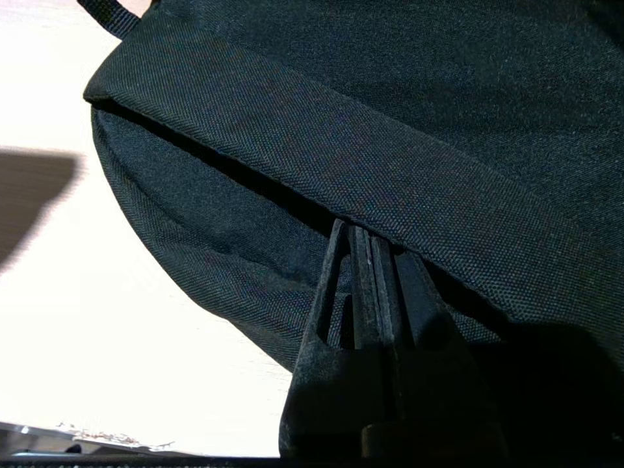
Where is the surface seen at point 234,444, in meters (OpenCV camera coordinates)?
(-0.033, 0.090, 0.181)

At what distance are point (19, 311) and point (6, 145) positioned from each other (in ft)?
0.445

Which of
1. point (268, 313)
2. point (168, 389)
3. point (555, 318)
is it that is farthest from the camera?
point (168, 389)

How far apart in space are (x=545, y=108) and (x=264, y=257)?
12.1cm

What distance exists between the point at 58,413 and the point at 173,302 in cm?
6.7

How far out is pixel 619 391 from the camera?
9.4 cm

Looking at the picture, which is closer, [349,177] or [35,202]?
[349,177]

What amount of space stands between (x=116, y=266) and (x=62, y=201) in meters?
0.066

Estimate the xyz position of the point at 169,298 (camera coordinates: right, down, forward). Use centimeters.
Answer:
(-7.3, 3.4, 22.2)

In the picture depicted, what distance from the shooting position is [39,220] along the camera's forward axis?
256 mm

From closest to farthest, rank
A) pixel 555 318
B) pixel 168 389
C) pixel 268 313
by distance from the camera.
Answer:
1. pixel 555 318
2. pixel 268 313
3. pixel 168 389

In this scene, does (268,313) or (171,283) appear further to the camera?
(171,283)

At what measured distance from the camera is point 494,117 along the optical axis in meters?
0.158

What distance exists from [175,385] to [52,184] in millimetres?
163

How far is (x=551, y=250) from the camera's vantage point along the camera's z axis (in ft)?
0.334

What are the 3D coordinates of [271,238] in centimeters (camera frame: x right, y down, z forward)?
(-1.4, 0.2, 15.4)

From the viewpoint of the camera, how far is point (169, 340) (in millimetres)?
209

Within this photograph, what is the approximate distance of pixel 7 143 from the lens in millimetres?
294

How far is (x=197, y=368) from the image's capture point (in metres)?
0.200

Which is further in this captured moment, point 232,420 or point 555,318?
point 232,420

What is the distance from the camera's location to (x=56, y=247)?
24.3 cm

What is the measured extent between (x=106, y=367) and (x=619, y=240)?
216 mm

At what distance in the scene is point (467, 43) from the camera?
0.171 metres
